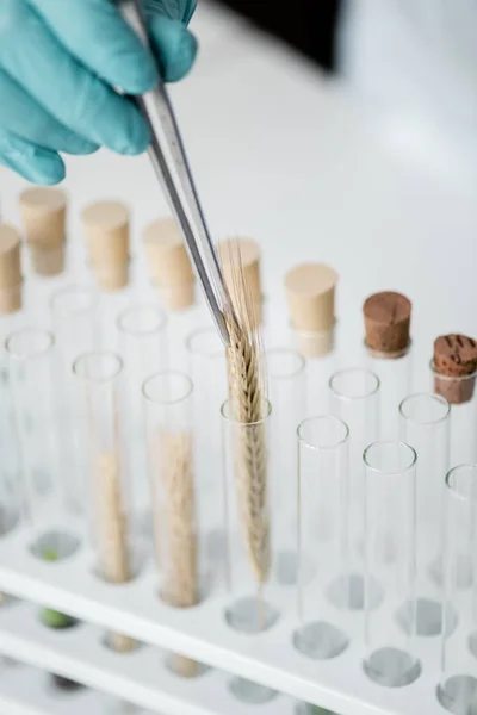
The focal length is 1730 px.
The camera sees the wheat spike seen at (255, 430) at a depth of 0.538 m.
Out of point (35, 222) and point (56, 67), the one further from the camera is point (35, 222).
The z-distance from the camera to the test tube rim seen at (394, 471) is 0.528 m.
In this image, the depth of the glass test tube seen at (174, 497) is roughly 0.569 m.
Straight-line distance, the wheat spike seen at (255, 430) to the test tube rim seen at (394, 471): 0.045 m.
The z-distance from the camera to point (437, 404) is 0.552 m.
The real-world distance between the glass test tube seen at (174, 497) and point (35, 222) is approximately 0.121 m.
